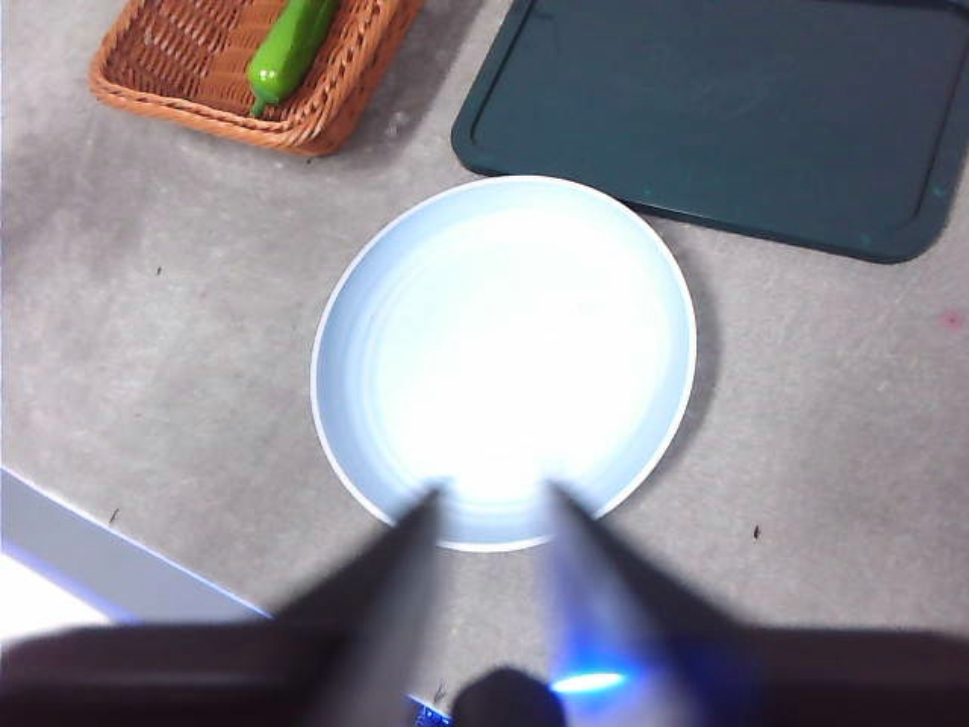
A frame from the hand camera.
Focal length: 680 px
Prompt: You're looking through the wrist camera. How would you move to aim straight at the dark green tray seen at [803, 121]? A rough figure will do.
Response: 0.16 metres right and 0.06 metres up

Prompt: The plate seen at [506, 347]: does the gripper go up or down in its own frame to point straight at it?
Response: down

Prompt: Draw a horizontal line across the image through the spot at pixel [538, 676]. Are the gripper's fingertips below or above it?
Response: above

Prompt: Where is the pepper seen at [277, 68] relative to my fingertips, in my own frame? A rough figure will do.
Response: 0.14 metres left, 0.09 metres up and 0.37 metres forward

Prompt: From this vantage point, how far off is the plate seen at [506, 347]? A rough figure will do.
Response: 0.37 metres

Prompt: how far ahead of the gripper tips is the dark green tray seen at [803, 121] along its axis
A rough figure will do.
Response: 0.28 metres

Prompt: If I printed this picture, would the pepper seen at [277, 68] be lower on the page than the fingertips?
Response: no

